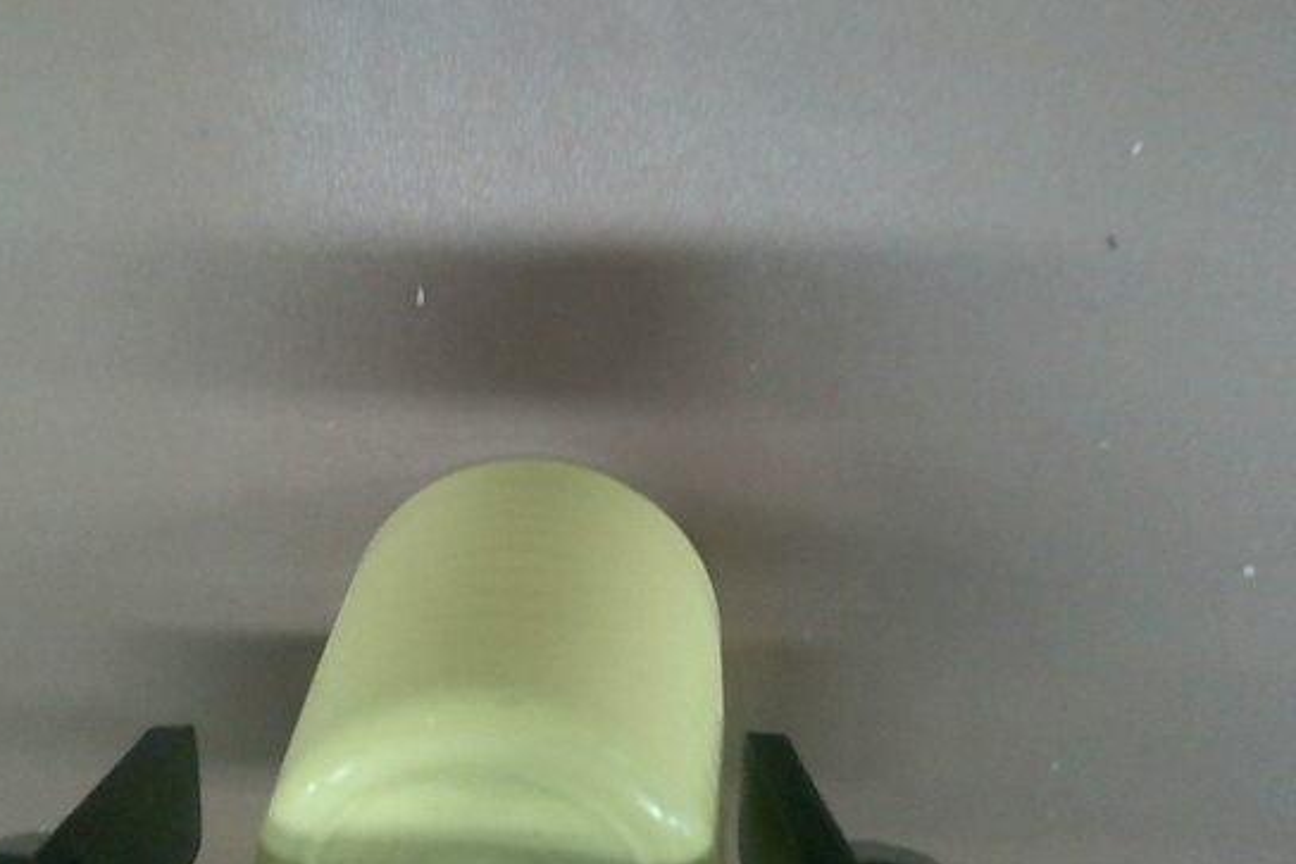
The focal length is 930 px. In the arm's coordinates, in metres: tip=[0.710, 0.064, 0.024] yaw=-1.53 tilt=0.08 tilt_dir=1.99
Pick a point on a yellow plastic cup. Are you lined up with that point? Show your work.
Yellow plastic cup: pixel (494, 819)
Where the gripper would land: (495, 694)
Offset right in the image ≈ 0.010 m
Offset up in the image ≈ 0.025 m, after correcting for the viewing angle (in raw pixels, the point is below the landing spot)
Image right, in the arm's axes = (cos(yaw), sin(yaw)) = (cos(-1.53), sin(-1.53)) = (0.041, -0.999)
Image up, in the arm's axes = (-sin(yaw), cos(yaw)) = (0.999, 0.041)
Move = offset right × image right + offset up × image up = 0.010 × (0.041, -0.999) + 0.025 × (0.999, 0.041) = (0.025, -0.009) m
Target = tip + move = (0.710, 0.064) + (0.025, -0.009) = (0.735, 0.055) m
Length of the move = √(0.025² + (-0.009)²) = 0.027 m
Lined up (within 0.02 m)? 0.027 ≥ 0.02, so no
